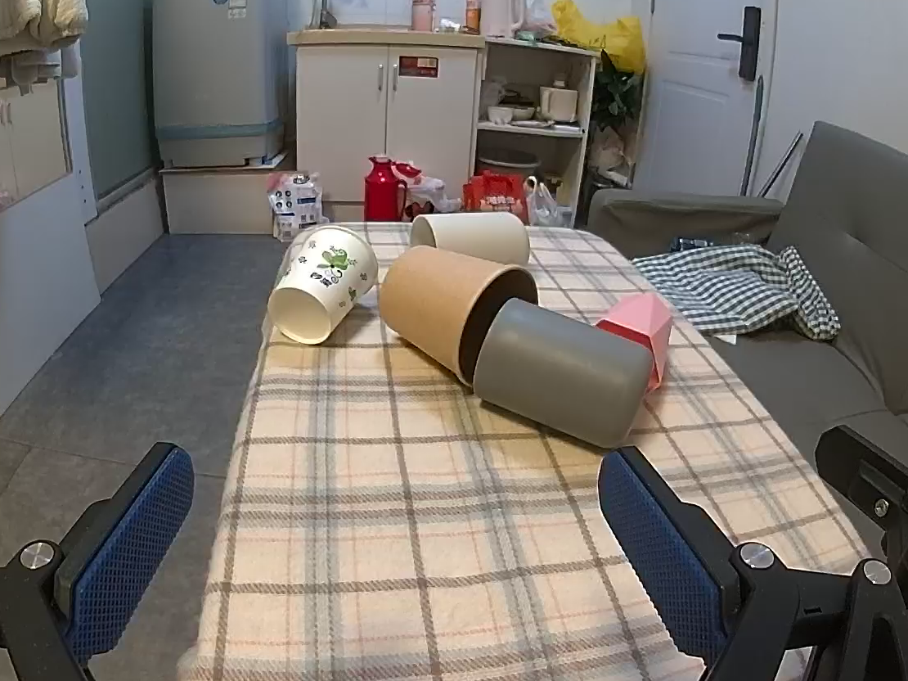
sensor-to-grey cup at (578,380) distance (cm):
27.3
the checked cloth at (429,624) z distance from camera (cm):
19.5
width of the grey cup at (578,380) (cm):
6.5
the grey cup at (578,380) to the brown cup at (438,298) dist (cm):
10.7
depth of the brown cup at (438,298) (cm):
33.0
